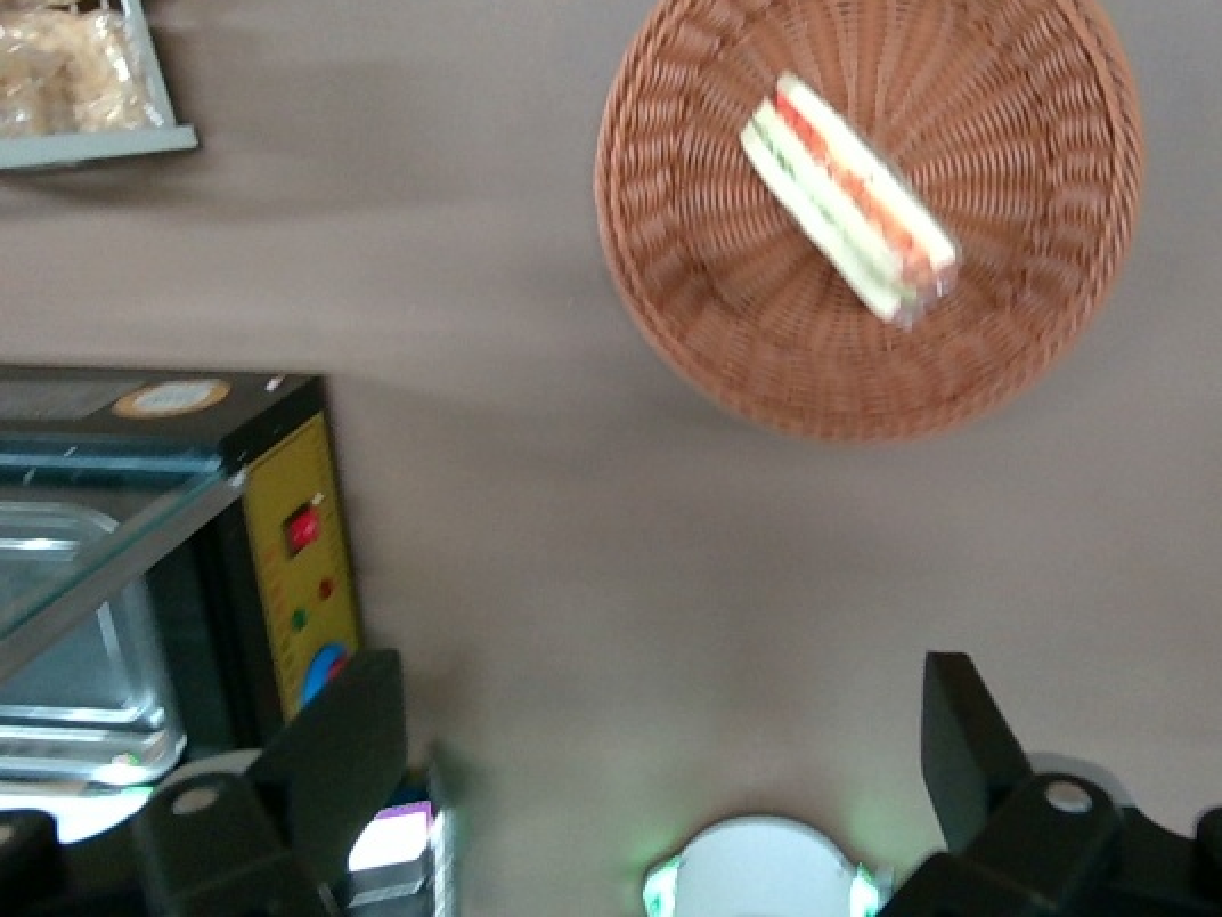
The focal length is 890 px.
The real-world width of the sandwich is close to 5.3 cm.
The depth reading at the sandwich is 44.1 cm.
